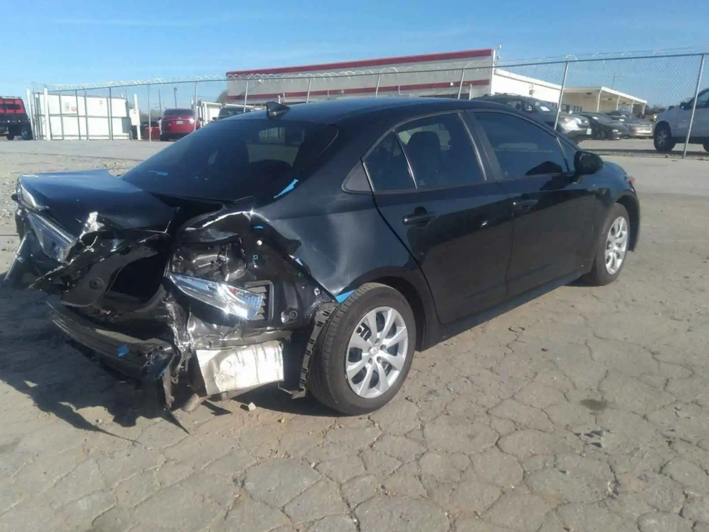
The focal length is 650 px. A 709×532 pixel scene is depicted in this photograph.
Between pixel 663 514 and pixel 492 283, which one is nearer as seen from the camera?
pixel 663 514

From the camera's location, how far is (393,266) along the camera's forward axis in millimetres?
3525

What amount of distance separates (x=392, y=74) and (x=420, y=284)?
23.2 m

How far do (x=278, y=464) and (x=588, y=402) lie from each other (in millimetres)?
1808

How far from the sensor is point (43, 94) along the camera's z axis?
98.3 feet

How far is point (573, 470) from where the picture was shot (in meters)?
3.07

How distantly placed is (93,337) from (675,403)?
3.20m

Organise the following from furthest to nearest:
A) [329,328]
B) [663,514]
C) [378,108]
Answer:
[378,108], [329,328], [663,514]

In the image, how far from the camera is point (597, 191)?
5254 mm

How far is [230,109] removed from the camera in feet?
78.0

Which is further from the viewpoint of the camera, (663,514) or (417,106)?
(417,106)

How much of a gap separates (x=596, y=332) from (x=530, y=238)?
89 centimetres

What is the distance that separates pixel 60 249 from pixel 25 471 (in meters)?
1.09

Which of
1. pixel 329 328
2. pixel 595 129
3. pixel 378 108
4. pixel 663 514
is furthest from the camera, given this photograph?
pixel 595 129

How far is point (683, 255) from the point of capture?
690cm

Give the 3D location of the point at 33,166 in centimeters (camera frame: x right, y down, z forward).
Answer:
(-787, -245, 1574)

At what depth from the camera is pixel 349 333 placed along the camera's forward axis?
130 inches

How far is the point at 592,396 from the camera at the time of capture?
380cm

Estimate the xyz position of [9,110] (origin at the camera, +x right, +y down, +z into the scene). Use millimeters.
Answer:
(-17592, -7933, 32737)

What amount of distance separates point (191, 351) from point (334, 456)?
2.92ft

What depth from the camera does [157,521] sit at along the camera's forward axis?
273 cm

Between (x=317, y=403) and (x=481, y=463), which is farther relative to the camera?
(x=317, y=403)

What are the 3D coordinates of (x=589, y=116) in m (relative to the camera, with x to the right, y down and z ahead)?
(9.43, -5.98, 26.64)
